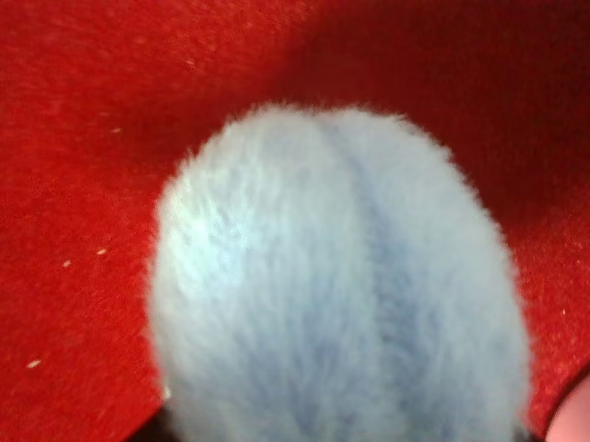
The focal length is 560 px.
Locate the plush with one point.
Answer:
[342,284]

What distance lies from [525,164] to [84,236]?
12.5 cm

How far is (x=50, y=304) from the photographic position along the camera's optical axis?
0.170 metres

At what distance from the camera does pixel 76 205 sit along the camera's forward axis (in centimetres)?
15.8

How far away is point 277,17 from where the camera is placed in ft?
0.455

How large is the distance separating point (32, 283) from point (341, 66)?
0.109 metres

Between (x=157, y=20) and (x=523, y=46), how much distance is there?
0.091 m

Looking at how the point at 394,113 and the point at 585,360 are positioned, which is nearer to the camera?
the point at 394,113

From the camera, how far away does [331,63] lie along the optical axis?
0.143 metres

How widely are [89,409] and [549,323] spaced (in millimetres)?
149

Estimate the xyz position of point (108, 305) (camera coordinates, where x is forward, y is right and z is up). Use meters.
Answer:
(0.171, -0.056, -0.026)

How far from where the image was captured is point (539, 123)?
149 mm

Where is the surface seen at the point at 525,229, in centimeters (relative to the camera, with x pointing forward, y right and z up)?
(16.1, 6.6, -0.3)

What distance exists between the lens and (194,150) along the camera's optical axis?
0.499 ft

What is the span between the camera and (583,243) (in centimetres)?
16.3

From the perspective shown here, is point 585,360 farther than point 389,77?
Yes

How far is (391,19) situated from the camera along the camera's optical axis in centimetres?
13.9
